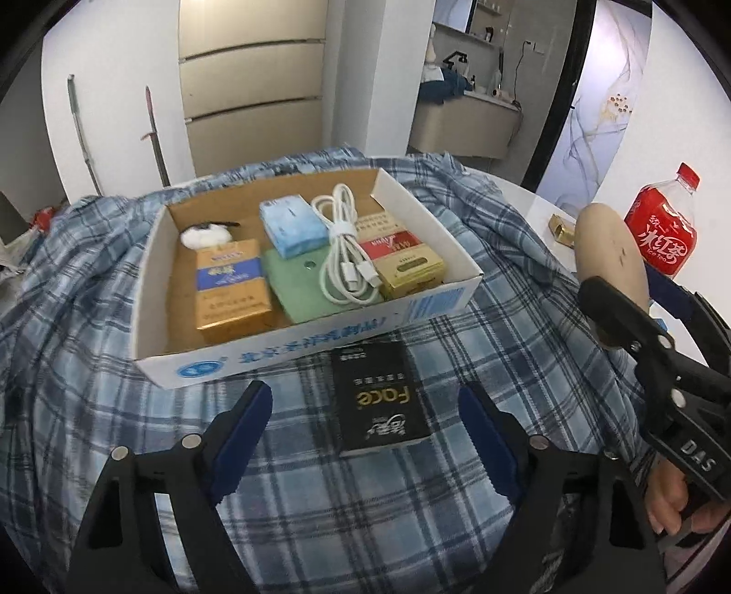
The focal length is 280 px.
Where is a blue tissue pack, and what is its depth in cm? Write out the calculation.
Location: (292, 224)
Endpoints: (266, 233), (319, 215)
Size in the image = √((319 - 266)² + (233 - 215)²) = 56 px
True size ≈ 4.8 cm
Distance = focal length × true size / size in the image = 280 × 4.8 / 56 = 24.0 cm
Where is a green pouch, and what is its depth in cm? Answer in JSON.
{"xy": [297, 287], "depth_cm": 20.9}
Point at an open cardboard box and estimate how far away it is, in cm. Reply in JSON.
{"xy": [301, 347], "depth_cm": 16.8}
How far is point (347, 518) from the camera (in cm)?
12.2
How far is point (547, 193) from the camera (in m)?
1.567
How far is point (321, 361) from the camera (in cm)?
18.3
